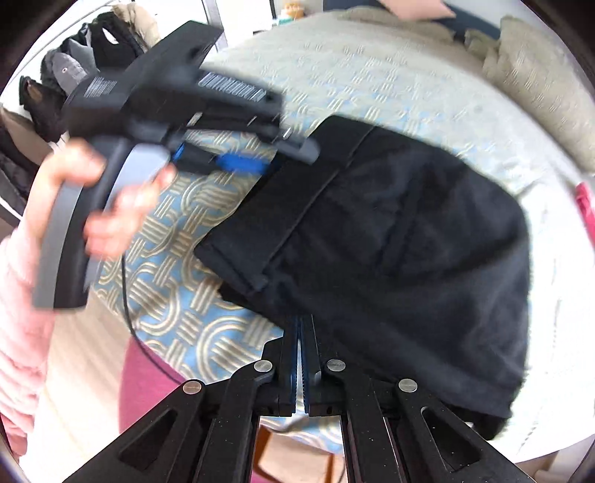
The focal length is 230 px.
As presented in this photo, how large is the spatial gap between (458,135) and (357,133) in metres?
0.154

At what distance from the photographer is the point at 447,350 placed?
0.125 meters

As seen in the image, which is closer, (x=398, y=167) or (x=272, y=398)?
(x=272, y=398)

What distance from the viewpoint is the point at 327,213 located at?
0.552 ft

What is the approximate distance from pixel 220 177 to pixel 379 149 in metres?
0.149

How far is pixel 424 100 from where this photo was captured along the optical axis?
24.3 cm

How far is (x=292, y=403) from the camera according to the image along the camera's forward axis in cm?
6.2

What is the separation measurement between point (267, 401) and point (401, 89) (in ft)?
1.296

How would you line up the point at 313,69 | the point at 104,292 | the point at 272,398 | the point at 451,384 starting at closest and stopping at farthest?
the point at 272,398
the point at 451,384
the point at 104,292
the point at 313,69

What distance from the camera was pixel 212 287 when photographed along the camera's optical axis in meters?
0.158

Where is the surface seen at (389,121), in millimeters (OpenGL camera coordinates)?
(104, 161, -217)

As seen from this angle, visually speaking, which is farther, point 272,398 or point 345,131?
point 345,131

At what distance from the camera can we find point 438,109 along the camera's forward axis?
0.765ft

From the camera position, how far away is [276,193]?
17.4 cm

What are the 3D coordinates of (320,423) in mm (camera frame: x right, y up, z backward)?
(14, -106, -121)

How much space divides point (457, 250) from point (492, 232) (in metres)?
0.051

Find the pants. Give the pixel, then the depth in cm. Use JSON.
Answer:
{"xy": [408, 241], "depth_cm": 15.5}

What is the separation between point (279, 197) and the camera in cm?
17.2
